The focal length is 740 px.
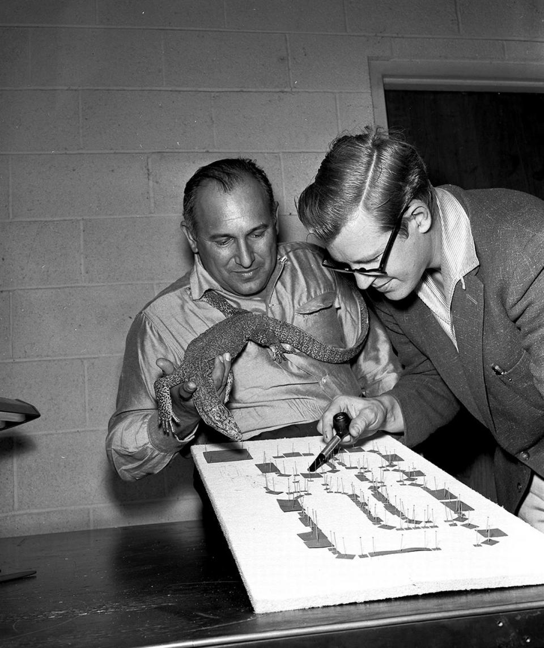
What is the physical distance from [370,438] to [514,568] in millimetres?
801

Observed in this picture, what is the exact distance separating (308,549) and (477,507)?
0.32m

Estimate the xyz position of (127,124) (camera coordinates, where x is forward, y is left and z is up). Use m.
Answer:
(2.67, 0.52, 0.72)

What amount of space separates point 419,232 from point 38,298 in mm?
1540

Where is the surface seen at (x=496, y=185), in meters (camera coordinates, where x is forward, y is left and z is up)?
(3.08, -0.94, 0.58)

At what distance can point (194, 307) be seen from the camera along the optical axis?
198 centimetres

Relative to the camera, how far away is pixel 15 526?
250 centimetres

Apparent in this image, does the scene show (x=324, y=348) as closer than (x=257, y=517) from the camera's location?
No

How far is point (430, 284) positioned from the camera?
1644 mm

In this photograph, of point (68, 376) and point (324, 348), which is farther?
point (68, 376)

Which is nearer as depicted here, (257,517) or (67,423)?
(257,517)

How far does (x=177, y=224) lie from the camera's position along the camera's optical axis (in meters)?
2.67

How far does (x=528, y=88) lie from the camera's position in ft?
10.1

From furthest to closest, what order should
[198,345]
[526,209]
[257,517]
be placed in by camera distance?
[198,345] > [526,209] > [257,517]

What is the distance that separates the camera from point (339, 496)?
1.31 m

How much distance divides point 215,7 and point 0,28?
78cm

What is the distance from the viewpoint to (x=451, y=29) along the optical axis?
297 centimetres

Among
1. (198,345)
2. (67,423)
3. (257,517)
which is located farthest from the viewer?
(67,423)

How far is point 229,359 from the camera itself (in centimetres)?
165

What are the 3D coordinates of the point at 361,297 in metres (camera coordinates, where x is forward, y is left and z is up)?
(2.06, -0.25, 0.08)

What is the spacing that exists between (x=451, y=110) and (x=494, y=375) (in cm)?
184

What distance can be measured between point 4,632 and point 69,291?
1.71 m

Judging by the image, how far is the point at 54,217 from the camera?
2.59 meters
